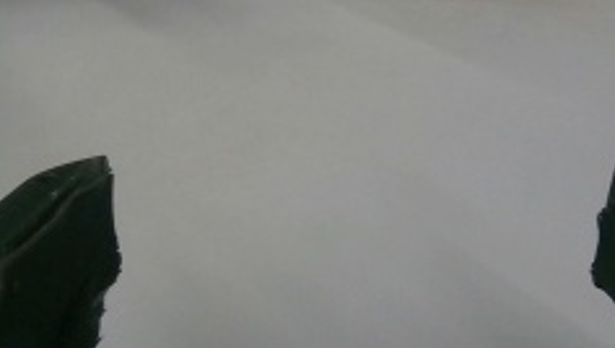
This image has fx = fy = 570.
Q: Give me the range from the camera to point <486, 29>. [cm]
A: 29 centimeters
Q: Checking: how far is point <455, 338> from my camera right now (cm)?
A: 17 centimeters
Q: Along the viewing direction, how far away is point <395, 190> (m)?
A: 0.21 meters
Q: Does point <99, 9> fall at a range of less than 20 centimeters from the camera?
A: no
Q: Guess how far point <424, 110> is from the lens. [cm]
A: 24 centimeters
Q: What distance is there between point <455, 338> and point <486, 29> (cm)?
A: 17 centimeters
